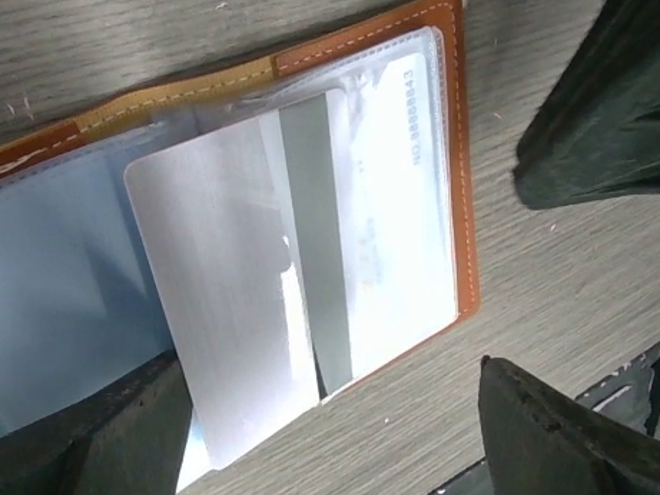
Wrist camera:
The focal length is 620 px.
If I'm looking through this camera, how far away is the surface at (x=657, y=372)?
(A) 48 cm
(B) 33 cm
B
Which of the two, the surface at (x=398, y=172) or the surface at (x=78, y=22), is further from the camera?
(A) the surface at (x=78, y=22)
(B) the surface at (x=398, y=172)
B
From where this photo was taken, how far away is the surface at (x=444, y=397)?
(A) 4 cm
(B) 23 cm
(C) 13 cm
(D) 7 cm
B
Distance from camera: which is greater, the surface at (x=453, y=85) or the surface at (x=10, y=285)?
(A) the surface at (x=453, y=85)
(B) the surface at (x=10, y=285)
A
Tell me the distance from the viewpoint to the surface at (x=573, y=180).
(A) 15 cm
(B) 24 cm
A
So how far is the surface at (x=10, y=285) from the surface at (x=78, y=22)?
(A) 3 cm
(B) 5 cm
B
